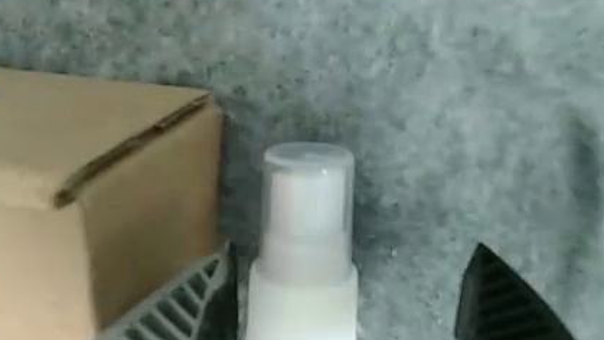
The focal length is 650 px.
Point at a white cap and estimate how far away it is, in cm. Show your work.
Location: (300, 330)
Endpoints: (260, 256), (350, 259)
Span in the image = √((350 - 260)² + (259 - 256)²) = 90 px
Actual span ≈ 1.8 cm
Depth = focal length · actual span / span in the image = 650 · 1.8 / 90 = 13.0 cm
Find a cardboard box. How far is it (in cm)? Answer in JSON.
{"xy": [22, 205], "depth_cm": 10.4}
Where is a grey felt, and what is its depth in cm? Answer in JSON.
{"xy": [525, 22], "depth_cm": 12.5}
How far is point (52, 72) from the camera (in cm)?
15.1
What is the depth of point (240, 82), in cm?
14.0
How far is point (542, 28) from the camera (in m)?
0.12
